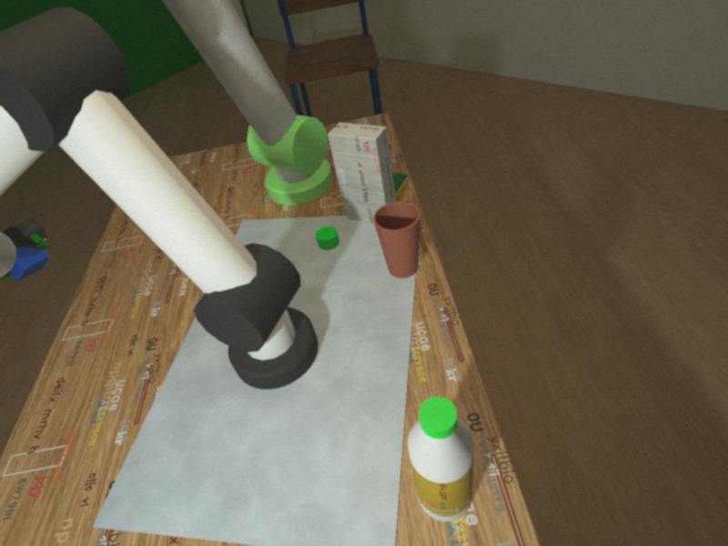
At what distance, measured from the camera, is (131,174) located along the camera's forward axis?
17.20 inches

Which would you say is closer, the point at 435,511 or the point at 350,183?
the point at 435,511

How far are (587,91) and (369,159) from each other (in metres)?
2.320

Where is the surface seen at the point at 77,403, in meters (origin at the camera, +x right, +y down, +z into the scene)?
(-0.394, 0.180, 0.638)

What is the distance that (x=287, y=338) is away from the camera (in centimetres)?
59.3

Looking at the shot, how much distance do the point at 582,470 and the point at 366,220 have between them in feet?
2.888

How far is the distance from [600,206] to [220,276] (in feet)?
5.789

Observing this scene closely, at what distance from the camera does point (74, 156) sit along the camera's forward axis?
42.8 centimetres

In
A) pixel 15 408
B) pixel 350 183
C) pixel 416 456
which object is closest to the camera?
pixel 416 456

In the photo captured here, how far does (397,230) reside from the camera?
0.630 meters

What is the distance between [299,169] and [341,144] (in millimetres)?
140

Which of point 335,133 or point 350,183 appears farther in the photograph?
point 350,183

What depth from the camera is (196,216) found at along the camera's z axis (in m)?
0.478

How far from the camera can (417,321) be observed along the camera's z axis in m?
0.647

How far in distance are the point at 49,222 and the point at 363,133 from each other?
2380mm

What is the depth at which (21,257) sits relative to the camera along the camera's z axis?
71.3 centimetres

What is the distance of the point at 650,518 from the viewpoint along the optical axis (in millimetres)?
1074

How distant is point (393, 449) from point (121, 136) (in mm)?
425

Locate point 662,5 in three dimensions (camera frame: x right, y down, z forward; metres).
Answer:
(1.357, -1.213, 2.104)

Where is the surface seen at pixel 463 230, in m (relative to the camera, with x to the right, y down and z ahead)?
(0.404, -0.171, 1.878)

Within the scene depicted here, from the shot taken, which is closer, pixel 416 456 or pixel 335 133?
pixel 416 456

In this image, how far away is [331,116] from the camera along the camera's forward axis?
2790 millimetres

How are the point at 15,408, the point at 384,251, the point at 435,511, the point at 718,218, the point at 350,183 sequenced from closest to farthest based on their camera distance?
the point at 435,511
the point at 384,251
the point at 350,183
the point at 15,408
the point at 718,218
